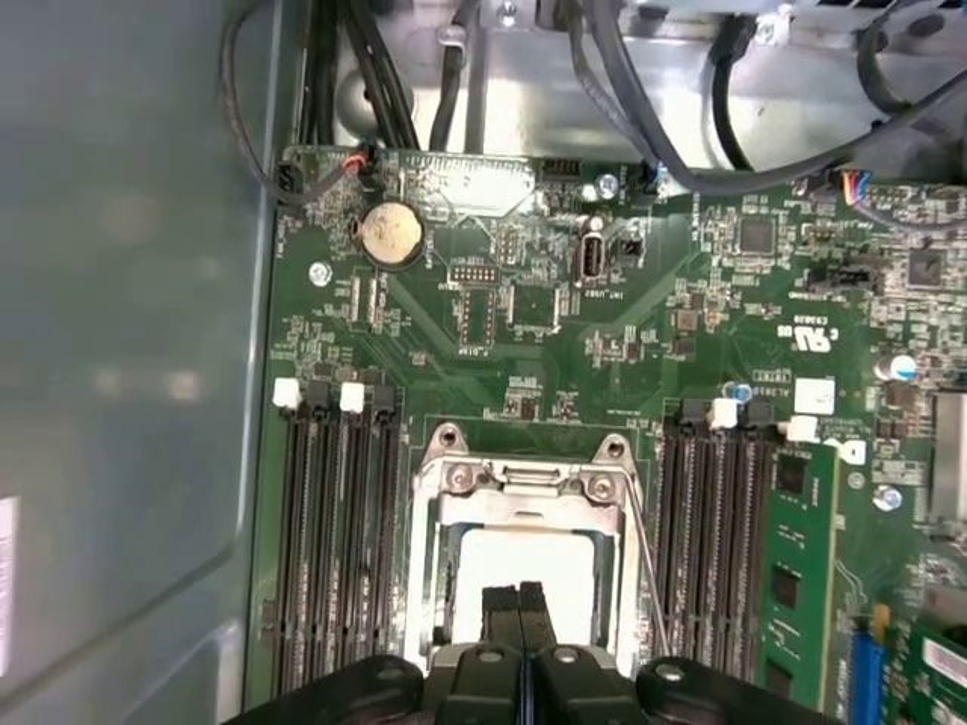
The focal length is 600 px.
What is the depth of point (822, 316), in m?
0.201
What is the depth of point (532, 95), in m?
0.218
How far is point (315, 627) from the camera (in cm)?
19.7
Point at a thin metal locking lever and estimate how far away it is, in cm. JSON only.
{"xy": [650, 567], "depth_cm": 19.6}
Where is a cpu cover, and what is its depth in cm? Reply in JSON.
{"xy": [441, 515], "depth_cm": 19.2}
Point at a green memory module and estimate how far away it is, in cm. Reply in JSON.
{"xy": [793, 561], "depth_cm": 18.0}
